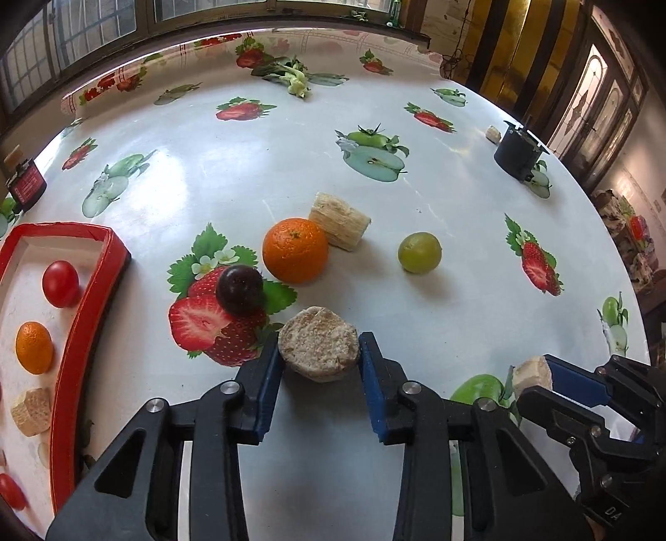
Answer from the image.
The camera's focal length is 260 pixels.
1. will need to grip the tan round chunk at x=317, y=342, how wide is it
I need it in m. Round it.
0.03
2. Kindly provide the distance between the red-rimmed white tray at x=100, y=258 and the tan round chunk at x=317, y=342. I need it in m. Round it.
0.13
